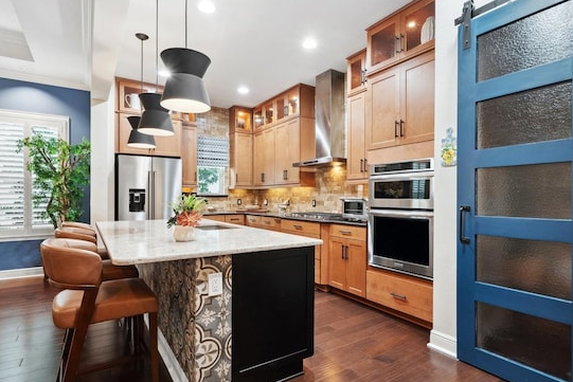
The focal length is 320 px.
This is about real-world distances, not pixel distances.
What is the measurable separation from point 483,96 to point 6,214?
5.97 meters

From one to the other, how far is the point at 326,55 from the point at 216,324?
3.51 metres

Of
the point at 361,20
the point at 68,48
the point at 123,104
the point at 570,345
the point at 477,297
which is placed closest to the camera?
the point at 570,345

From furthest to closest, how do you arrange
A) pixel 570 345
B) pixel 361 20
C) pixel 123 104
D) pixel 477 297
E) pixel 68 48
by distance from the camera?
pixel 123 104, pixel 68 48, pixel 361 20, pixel 477 297, pixel 570 345

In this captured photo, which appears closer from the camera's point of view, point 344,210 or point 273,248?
point 273,248

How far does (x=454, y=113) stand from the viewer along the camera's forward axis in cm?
241

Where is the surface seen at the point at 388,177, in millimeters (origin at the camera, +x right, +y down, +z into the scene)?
(1022, -135, 3155)

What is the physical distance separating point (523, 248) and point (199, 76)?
2.47 m

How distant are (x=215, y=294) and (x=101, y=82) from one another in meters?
3.29

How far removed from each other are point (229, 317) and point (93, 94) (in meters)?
3.94

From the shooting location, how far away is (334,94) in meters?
4.53

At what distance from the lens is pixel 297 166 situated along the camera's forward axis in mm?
5047

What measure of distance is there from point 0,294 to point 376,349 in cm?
438

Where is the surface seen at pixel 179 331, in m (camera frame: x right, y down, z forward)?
(-0.67, 0.89, 1.97)

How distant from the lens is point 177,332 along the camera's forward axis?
6.61 ft

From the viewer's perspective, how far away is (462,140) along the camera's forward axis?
2314mm

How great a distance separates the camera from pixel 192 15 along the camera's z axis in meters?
3.17

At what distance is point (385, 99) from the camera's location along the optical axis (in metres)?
3.26

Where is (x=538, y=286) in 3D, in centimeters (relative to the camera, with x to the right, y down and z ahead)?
(157, 60, 194)

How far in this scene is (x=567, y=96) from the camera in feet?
6.01

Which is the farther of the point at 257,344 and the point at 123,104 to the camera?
the point at 123,104

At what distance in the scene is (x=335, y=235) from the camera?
3818mm

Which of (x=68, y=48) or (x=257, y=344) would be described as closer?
(x=257, y=344)
